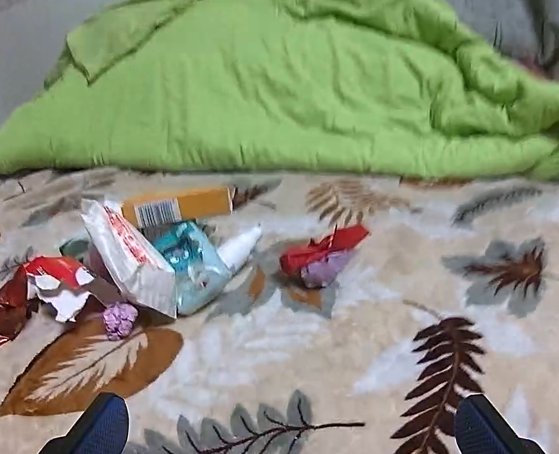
the point at (396, 410) z distance from camera (mm):
229
the point at (377, 209) z distance from camera (mm):
454
the point at (176, 127) z distance from camera (mm):
634
the point at (191, 85) z distance from camera (mm):
658
the point at (193, 96) z distance from camera (mm):
651
